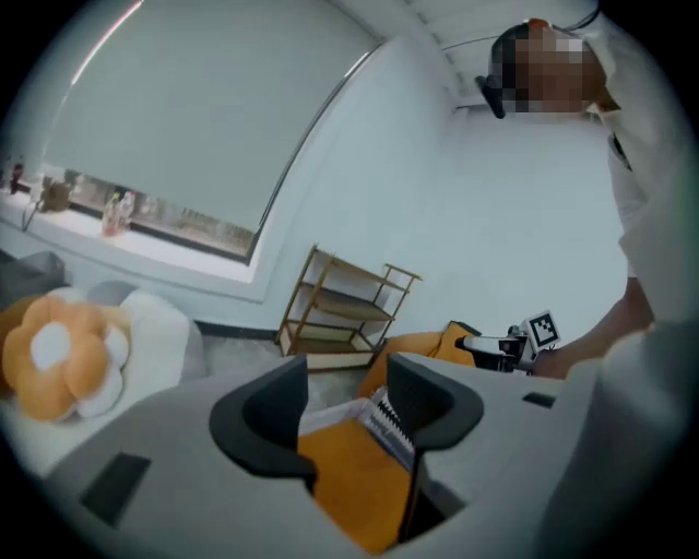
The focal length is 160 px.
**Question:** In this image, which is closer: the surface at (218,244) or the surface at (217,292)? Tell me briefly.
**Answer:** The surface at (217,292) is closer.

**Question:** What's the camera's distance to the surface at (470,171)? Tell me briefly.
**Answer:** 1.070m, roughly.

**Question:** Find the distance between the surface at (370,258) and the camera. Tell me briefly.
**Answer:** I'd say 1.235m.

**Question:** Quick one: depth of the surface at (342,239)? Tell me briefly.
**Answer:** About 1.042m from the camera.

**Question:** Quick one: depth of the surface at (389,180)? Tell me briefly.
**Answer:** Maybe 1.072m.

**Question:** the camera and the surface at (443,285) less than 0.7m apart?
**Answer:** No

